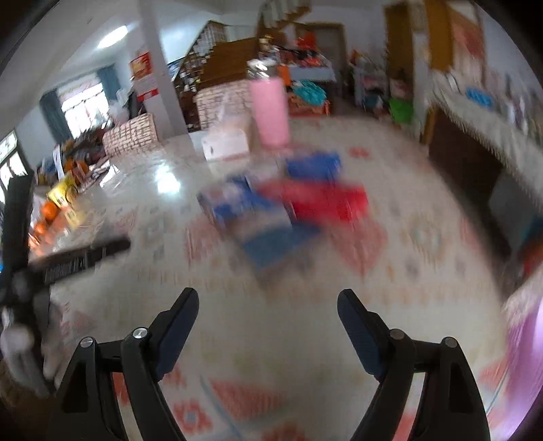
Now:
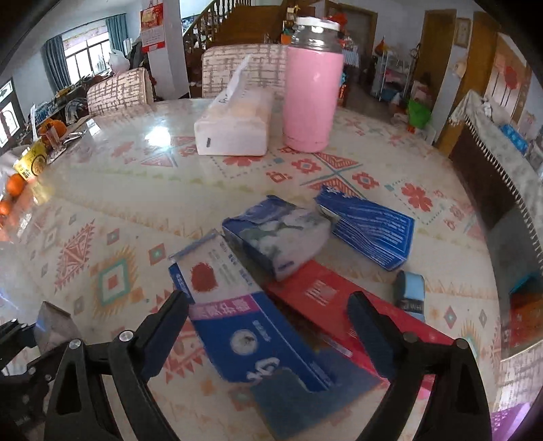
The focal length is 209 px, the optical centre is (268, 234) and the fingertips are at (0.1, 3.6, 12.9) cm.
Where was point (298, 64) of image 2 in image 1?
[256, 93]
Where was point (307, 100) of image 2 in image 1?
[267, 114]
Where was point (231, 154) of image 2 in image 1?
[228, 154]
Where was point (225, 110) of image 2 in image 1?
[220, 129]
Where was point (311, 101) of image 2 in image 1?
[270, 114]
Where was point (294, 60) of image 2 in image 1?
[253, 90]
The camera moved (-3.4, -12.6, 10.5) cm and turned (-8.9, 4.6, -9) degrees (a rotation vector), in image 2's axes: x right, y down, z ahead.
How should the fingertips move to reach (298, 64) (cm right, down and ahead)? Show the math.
In image 1: (256, 93)
Lens distortion: too large to triangulate
Depth by eye ≈ 17.2 cm
Right of the camera ≈ 3.3 cm
Down from the camera ≈ -18.7 cm
From the fingertips = (right, down, depth) - fingertips = (3.3, -18.7, 17.2) - (0.1, 3.6, 12.9) = (3.2, -22.3, 4.3) cm
Between the fingers? no
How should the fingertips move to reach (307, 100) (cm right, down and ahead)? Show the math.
In image 1: (267, 114)
Lens distortion: too large to triangulate
Depth by eye ≈ 20.5 cm
Right of the camera ≈ 4.6 cm
Down from the camera ≈ -15.6 cm
From the fingertips = (right, down, depth) - fingertips = (4.6, -15.6, 20.5) - (0.1, 3.6, 12.9) = (4.5, -19.2, 7.6) cm
Between the fingers? no
